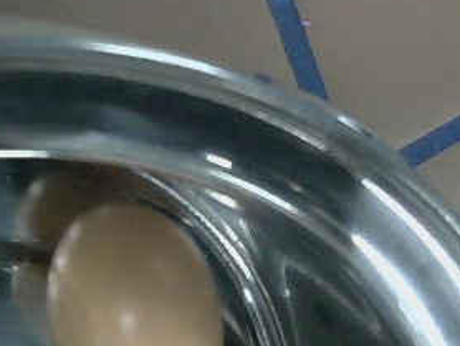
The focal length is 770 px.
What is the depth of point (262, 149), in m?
0.168
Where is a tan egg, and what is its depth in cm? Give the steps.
Position in the image: (136, 313)
Endpoints: (53, 340), (216, 299)
Apparent span = √((216 − 53)² + (340 − 299)²) = 168 px
Real span ≈ 4.2 cm
Distance = focal length × real span ÷ apparent span = 770 × 4.2 ÷ 168 = 19.2 cm
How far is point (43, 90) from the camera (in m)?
0.144
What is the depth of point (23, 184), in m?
0.211
